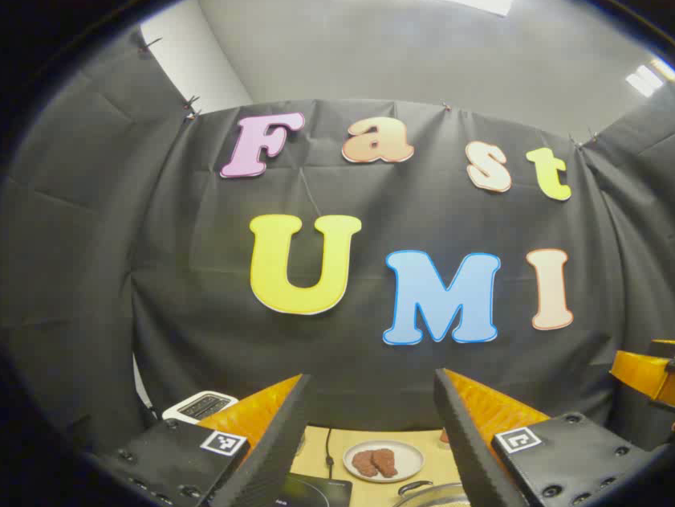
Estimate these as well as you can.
closest to cam between the surface at (439, 108) and the surface at (568, 255)? Answer: surface at (568, 255)
Need to know the nearer one: the white toaster located at (200, 405) or the surface at (238, 284). Answer: white toaster located at (200, 405)
How far is the surface at (351, 312) from where the picture was taken? Answer in m. Answer: 0.716
Check: the surface at (521, 202) nearer than 0.4 m to camera? True or false? Answer: False.
How far back from the lens is the surface at (192, 273)? Answer in m. Answer: 0.783
In this picture, how far from the camera is the surface at (240, 127)? Answer in m. Answer: 0.863
